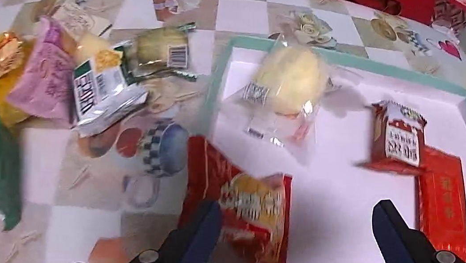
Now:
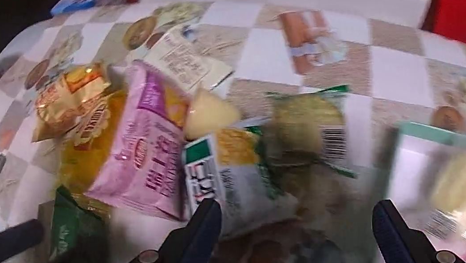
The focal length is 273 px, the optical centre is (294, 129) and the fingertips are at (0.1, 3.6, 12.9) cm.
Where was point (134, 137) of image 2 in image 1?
[40, 59]
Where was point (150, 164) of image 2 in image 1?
[50, 77]
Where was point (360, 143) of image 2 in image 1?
[203, 59]
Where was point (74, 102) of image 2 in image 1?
out of view
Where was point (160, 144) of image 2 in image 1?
[57, 65]
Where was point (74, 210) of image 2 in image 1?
out of view
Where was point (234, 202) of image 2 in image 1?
[103, 92]
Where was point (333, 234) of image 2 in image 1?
[180, 120]
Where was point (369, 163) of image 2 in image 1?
[210, 72]
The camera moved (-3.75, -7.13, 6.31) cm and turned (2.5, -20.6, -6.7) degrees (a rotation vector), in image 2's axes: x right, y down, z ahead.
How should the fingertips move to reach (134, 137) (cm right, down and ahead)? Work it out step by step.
Same point in image 1: (40, 59)
Lens distortion: too large to triangulate
Depth ≈ 13.4 cm
Right of the camera ≈ -8.9 cm
Down from the camera ≈ 0.4 cm
From the fingertips = (right, down, depth) - fingertips = (-8.9, 0.4, 13.4) - (0.1, 3.6, 12.9) = (-9.0, -3.2, 0.5) cm
Would the fingertips close on that exact spot? no
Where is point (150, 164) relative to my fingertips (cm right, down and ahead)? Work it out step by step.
Same point in image 1: (50, 77)
Lens distortion: too large to triangulate
Depth ≈ 13.9 cm
Right of the camera ≈ -8.2 cm
Down from the camera ≈ 2.0 cm
From the fingertips = (right, down, depth) - fingertips = (-8.2, 2.0, 13.9) - (0.1, 3.6, 12.9) = (-8.3, -1.6, 1.0) cm
Would the fingertips close on that exact spot? no
